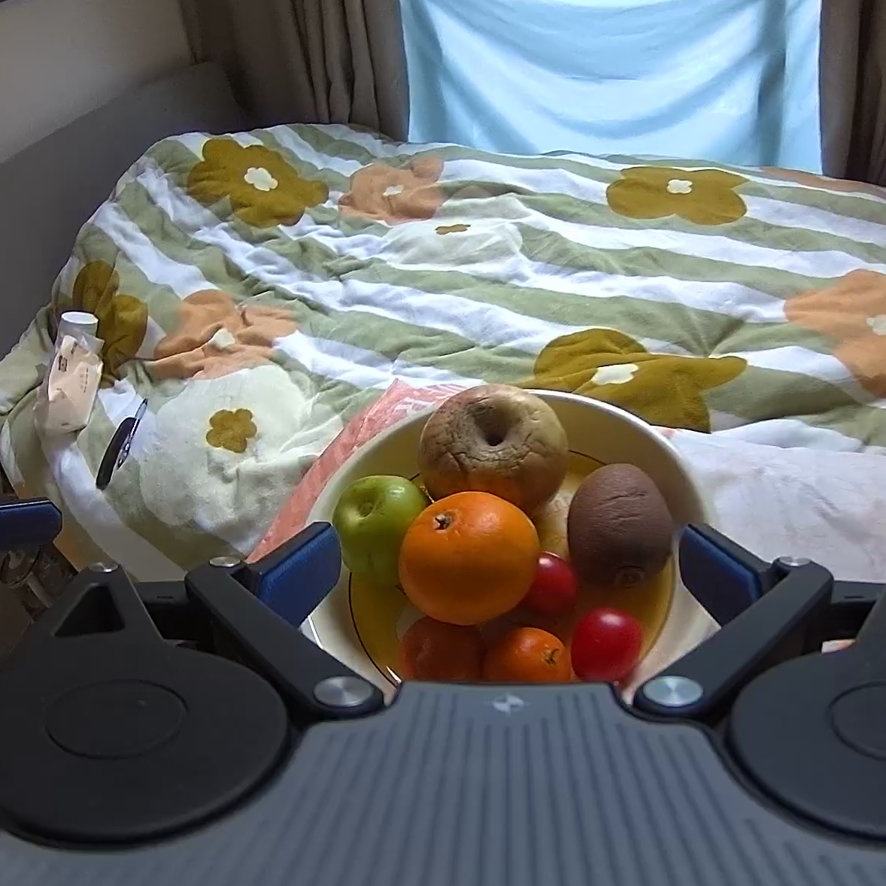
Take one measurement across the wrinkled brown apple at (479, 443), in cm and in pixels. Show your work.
True size ≈ 7.1 cm
Opposite edges: (421, 433), (568, 459)
Size in the image = sqrt((568 - 421)^2 + (459 - 433)^2) = 149 px
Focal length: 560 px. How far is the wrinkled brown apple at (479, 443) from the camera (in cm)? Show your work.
Depth = focal length * true size / size in the image = 560 * 7.1 / 149 = 26.7 cm
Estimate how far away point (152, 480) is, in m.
0.587
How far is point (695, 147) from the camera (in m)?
1.322
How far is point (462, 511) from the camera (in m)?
0.218
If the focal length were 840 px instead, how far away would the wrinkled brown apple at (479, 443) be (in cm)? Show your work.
Depth = focal length * true size / size in the image = 840 * 7.1 / 149 = 40.0 cm
